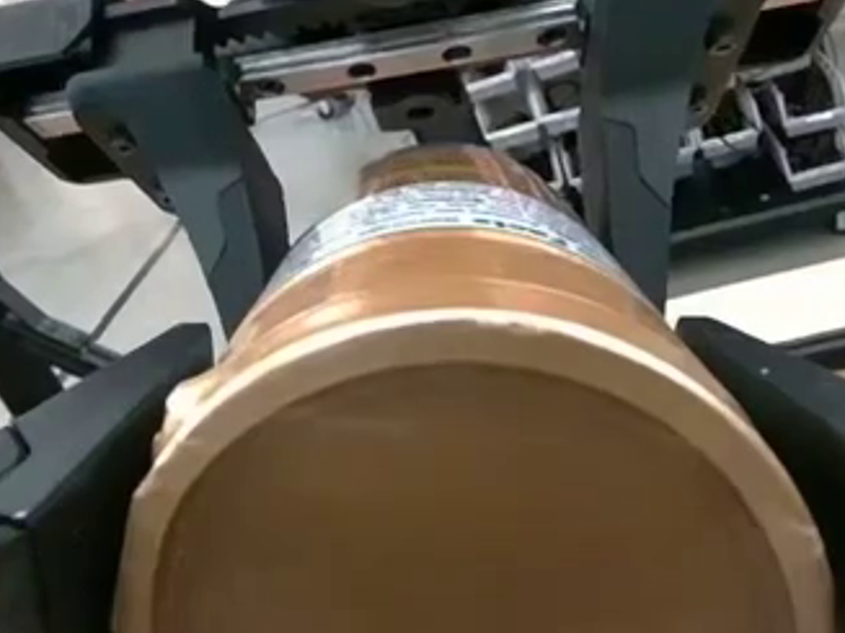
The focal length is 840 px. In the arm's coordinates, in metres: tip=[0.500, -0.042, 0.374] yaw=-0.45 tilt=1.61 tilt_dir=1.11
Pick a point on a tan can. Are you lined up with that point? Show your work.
Tan can: at (469, 489)
Going straight down, the gripper lands at: (435, 354)
Error right in the picture ≈ 0.002 m
Error up in the picture ≈ -0.038 m
Picture right, in the arm's axes = (cos(yaw), sin(yaw)) = (cos(-0.45), sin(-0.45)) = (0.900, -0.435)
Picture up, in the arm's axes = (-sin(yaw), cos(yaw)) = (0.435, 0.900)
Move = error right × picture right + error up × picture up = 0.002 × (0.900, -0.435) + (-0.038) × (0.435, 0.900) = (-0.015, -0.035) m
Target = tip + move = (0.500, -0.042) + (-0.015, -0.035) = (0.485, -0.077) m
Length of the move = √((-0.015)² + (-0.035)²) = 0.038 m
Lined up (within 0.02 m)? 0.038 ≥ 0.02, so no
